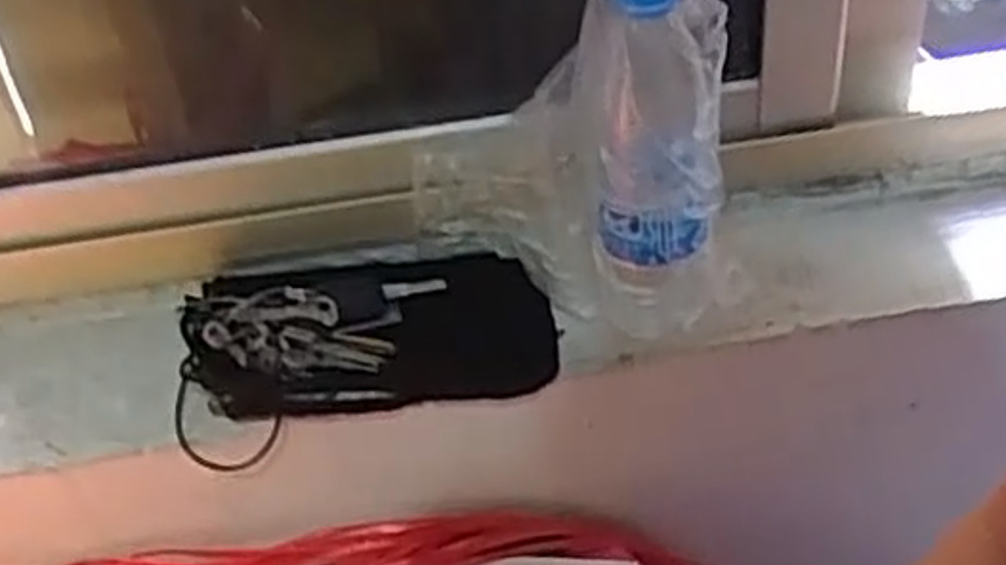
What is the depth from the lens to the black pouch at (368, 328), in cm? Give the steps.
Opposite edges: (180, 368), (558, 335)
True size across the view: about 22.3 cm
Size in the image = sqrt((558 - 180)^2 + (368 - 335)^2) = 379 px
Focal length: about 1200 px
Depth = focal length * true size / size in the image = 1200 * 22.3 / 379 = 70.6 cm
